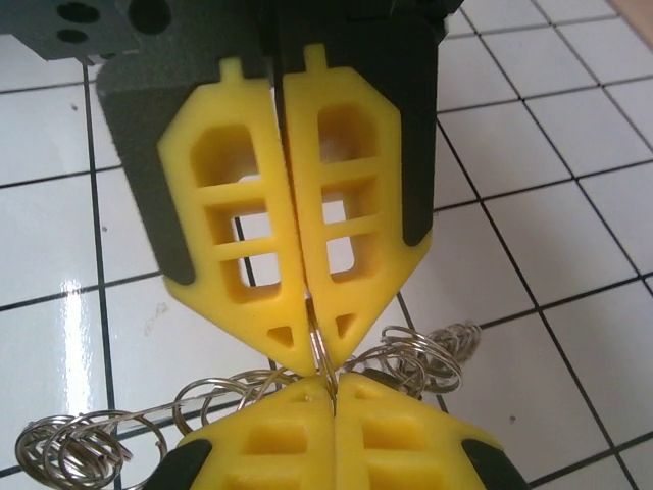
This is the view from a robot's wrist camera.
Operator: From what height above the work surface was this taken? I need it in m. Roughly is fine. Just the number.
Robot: 0.27
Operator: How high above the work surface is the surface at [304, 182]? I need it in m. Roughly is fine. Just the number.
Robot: 0.21
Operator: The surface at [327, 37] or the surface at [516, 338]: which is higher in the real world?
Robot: surface at [327, 37]
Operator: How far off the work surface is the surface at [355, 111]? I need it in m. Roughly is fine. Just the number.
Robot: 0.22
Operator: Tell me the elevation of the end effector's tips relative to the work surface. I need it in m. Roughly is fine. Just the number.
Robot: 0.18
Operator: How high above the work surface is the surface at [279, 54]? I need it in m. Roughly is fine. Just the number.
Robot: 0.23
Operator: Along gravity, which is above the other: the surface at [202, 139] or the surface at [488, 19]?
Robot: surface at [202, 139]
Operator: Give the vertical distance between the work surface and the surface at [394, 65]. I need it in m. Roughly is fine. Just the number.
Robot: 0.23
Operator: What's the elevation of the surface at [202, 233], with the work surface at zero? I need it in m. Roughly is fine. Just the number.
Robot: 0.21
